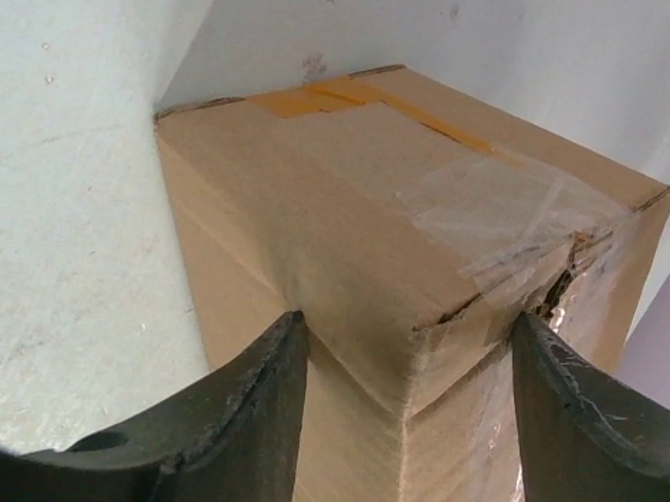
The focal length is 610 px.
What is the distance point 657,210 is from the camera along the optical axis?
0.151 meters

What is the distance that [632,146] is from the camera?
0.421m

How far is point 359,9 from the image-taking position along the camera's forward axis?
21.4cm

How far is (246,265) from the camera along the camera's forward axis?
6.45 inches

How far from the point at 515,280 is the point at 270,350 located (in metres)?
0.052

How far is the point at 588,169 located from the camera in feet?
0.512

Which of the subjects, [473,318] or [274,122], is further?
[274,122]

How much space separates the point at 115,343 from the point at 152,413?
0.133 metres

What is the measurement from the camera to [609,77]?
0.352m

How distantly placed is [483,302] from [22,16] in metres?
0.127

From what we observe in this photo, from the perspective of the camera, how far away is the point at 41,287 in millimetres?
192

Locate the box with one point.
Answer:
(383,183)

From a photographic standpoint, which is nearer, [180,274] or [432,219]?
[432,219]

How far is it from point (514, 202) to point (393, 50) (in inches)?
4.49

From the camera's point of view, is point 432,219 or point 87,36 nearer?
point 432,219

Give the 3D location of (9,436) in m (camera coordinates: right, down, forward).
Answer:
(-0.103, 0.059, 0.209)

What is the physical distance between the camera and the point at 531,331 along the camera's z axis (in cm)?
12.5

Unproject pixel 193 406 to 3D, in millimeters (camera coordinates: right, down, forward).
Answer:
(-20, 23, 94)
